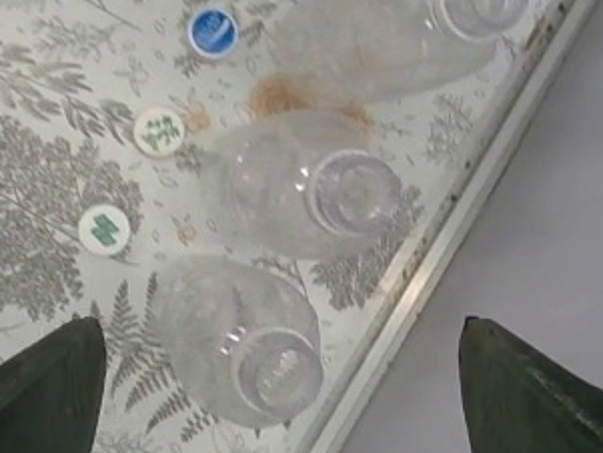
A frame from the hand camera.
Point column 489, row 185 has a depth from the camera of 54 cm.
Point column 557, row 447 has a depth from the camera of 10 cm.
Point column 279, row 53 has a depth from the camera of 47 cm.
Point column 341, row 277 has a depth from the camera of 49 cm.
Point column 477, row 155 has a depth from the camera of 52 cm.
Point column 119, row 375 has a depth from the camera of 46 cm.
